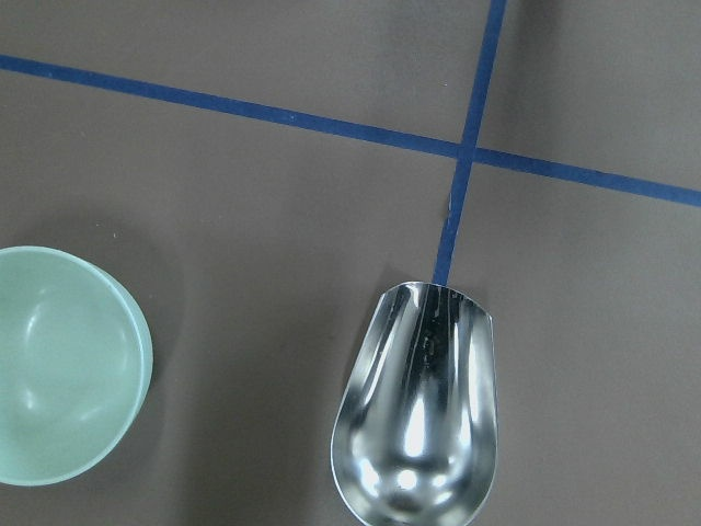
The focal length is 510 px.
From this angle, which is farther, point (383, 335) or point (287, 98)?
point (287, 98)

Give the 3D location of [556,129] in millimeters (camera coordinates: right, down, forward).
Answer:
(135, -87, 334)

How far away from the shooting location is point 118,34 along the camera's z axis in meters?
0.344

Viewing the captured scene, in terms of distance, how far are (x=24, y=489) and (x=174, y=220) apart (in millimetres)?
211

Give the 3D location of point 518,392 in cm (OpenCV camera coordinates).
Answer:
(10.9, 8.6, 33.2)

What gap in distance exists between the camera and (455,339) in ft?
1.041

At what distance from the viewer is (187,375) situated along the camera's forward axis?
1.112 ft

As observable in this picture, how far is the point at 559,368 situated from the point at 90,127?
1.156 ft

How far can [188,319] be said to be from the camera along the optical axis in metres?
0.340

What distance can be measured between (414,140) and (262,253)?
0.414 feet

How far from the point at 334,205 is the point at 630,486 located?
0.873 ft

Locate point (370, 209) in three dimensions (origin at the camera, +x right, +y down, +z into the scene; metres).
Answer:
(0.013, -0.034, 0.337)

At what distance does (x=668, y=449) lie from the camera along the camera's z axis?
328mm

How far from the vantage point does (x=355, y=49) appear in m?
0.339

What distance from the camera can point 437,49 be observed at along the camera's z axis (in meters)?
0.337

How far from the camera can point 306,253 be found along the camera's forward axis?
338 millimetres

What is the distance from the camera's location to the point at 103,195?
0.343 m

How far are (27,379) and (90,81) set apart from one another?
20.5 cm

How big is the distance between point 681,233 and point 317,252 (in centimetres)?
23.9

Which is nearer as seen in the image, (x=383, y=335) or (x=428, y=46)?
(x=383, y=335)

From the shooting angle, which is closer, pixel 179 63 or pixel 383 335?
pixel 383 335
